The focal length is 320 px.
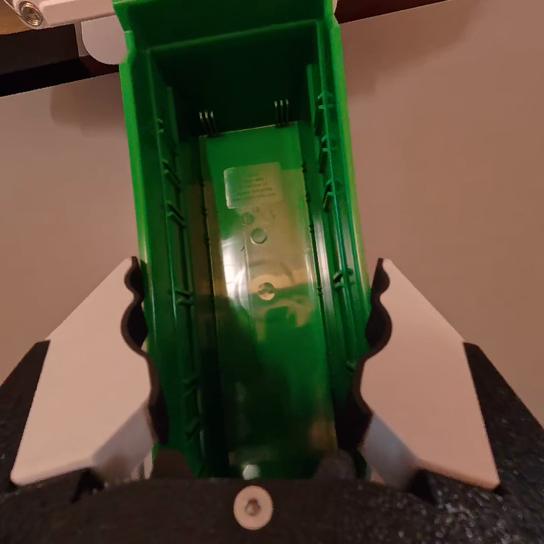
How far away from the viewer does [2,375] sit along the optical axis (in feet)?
0.89

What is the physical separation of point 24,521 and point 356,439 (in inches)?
2.54

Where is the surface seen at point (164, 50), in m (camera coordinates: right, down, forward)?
(-0.059, -0.121, 0.180)

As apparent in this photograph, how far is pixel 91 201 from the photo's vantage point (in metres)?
0.28

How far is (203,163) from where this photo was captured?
22.8 centimetres

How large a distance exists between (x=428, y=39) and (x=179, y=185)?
0.26 m

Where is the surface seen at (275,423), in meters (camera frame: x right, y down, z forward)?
(0.002, 0.094, 0.192)

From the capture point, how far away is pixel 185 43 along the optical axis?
179mm

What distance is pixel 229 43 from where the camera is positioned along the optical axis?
183 millimetres

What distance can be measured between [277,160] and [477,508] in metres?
0.21

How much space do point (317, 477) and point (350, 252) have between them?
0.10 meters

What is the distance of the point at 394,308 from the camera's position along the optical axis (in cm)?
10.1

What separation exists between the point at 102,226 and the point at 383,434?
28.8 centimetres

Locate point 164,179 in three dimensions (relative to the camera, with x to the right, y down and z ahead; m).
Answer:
(-0.056, -0.047, 0.165)

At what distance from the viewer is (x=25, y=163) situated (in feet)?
0.94

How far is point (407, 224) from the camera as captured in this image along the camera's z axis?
0.909 ft

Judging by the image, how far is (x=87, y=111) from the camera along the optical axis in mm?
290
